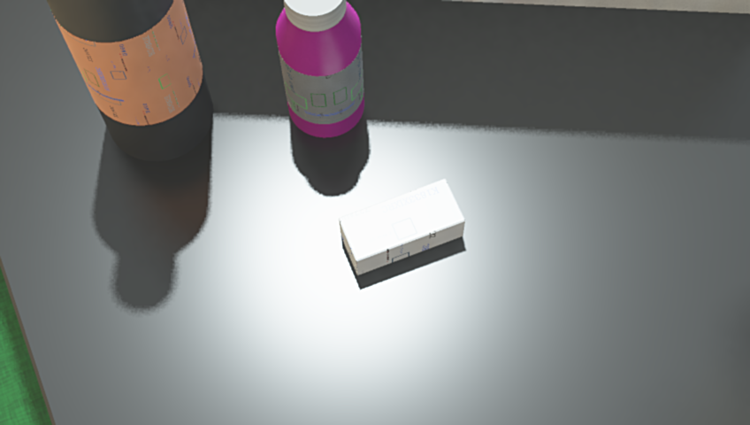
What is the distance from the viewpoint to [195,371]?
553 mm

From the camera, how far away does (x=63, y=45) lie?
25.16 inches

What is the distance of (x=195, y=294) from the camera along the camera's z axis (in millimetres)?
571

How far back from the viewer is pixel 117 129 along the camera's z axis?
0.58 meters

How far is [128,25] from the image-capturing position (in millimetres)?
493

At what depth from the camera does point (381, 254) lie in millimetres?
561

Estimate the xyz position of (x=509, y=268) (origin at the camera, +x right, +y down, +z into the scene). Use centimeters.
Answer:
(7.1, 2.9, 57.4)

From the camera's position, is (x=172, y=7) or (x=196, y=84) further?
(x=196, y=84)

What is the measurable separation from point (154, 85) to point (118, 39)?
4.4 cm

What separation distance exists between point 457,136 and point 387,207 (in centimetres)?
6.9

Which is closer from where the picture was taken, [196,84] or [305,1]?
[305,1]

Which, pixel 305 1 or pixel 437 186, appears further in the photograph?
pixel 437 186

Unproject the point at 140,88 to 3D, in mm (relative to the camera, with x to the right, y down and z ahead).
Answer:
(-115, -61, 538)

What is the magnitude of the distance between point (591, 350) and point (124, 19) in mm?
278

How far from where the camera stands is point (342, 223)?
56.5 cm

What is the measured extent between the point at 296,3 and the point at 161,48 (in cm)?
6.8

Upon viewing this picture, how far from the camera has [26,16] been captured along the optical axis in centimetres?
64.8
